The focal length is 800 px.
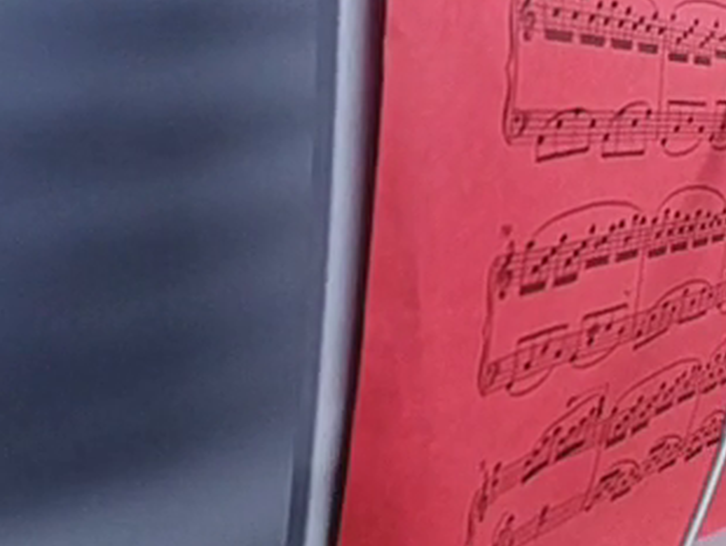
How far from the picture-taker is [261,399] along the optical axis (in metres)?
0.722

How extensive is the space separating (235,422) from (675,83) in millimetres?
591

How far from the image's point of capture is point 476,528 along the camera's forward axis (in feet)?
0.540

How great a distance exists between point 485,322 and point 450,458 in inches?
1.06

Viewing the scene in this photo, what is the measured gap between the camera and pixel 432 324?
140mm

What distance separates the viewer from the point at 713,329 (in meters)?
0.219

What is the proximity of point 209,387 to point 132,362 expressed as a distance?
89mm

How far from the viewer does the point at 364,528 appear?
14.6 cm

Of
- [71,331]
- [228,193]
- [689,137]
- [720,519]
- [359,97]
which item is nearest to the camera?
[359,97]

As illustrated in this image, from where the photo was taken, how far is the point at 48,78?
1.537 feet

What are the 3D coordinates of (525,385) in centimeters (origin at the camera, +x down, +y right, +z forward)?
(2.3, 3.4, 16.3)

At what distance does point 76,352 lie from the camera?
0.558 m

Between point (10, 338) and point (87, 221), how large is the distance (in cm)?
9.8

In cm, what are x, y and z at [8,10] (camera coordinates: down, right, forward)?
(-15.8, -21.1, 43.2)

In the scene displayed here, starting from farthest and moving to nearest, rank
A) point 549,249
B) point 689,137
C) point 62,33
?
point 62,33
point 689,137
point 549,249

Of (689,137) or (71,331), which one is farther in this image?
(71,331)

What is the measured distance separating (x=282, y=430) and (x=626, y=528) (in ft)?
1.849

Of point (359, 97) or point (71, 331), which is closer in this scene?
point (359, 97)

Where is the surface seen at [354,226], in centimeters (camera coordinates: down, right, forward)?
(-0.7, -0.1, 12.6)

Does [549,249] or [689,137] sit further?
[689,137]

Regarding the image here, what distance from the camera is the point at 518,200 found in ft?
0.478

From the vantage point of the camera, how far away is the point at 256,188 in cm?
63.1
